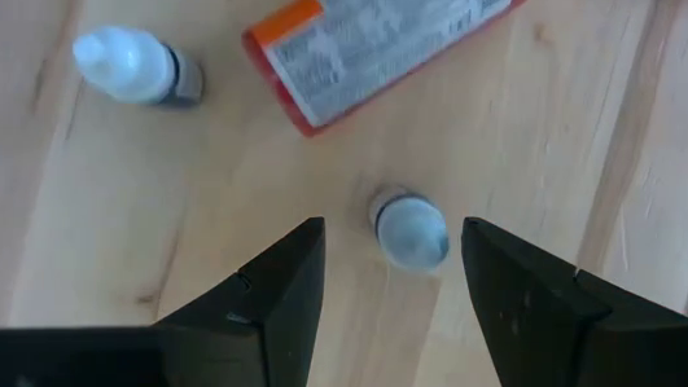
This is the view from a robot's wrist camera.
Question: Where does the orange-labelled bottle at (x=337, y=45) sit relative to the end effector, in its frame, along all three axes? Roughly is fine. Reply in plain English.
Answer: In gripper coordinates, the offset from the fingertips to the orange-labelled bottle at (x=337, y=45) is 2 centimeters to the left, 5 centimeters up and 1 centimeter forward.

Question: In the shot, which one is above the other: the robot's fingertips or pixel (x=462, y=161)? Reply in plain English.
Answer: In the shot, pixel (x=462, y=161) is above the robot's fingertips.

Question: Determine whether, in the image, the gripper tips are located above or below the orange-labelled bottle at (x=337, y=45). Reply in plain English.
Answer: The gripper tips appear below the orange-labelled bottle at (x=337, y=45) in the image.

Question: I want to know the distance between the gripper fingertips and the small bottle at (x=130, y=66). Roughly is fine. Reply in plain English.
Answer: The small bottle at (x=130, y=66) is located 8 centimeters from the end effector's fingertips.

